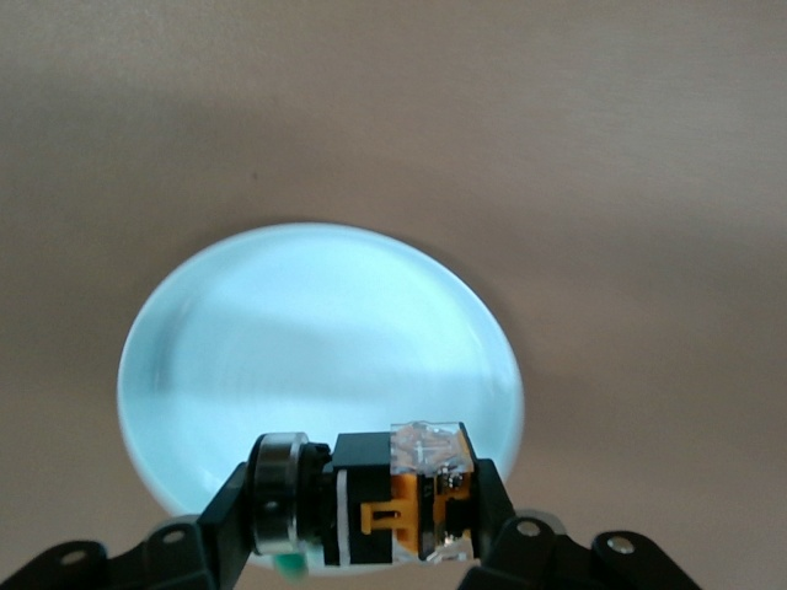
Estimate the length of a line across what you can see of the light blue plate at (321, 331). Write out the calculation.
True span ≈ 17.7 cm
Edge pixels: (118, 383), (505, 337)
Span in the image = √((505 − 118)² + (383 − 337)²) = 390 px
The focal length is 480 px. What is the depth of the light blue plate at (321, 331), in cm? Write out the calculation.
Distance from the camera = focal length × true span ÷ span in the image = 480 × 17.7 ÷ 390 = 21.8 cm
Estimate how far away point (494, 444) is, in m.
0.235
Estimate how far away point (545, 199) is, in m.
0.205
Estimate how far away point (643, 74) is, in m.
0.188
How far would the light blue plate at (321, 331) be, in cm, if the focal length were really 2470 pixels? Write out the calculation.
Distance from the camera = focal length × true span ÷ span in the image = 2470 × 17.7 ÷ 390 = 112.1 cm
